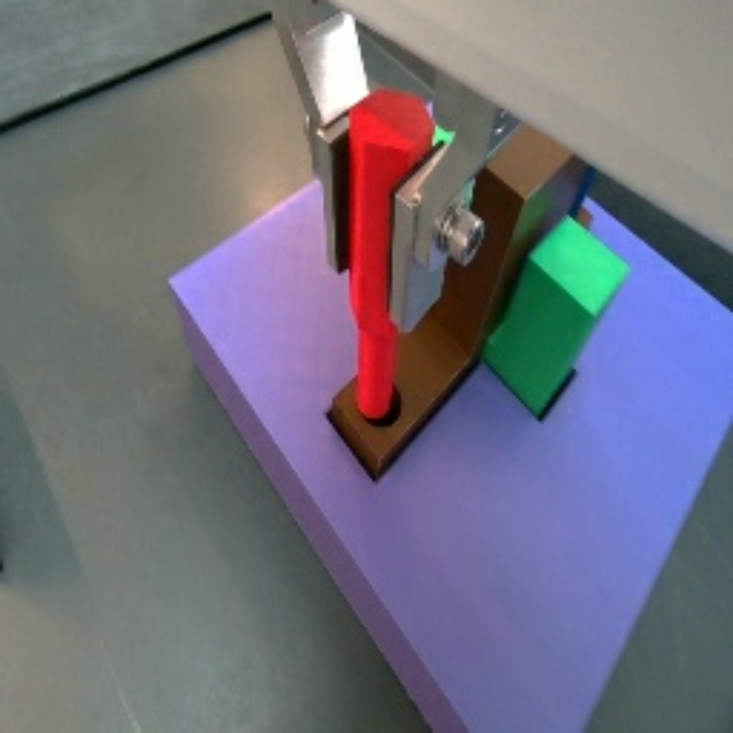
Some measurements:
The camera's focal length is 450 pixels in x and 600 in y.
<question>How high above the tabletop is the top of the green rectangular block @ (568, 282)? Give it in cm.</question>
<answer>10.8</answer>
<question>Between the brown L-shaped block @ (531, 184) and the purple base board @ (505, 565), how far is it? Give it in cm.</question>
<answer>11.0</answer>
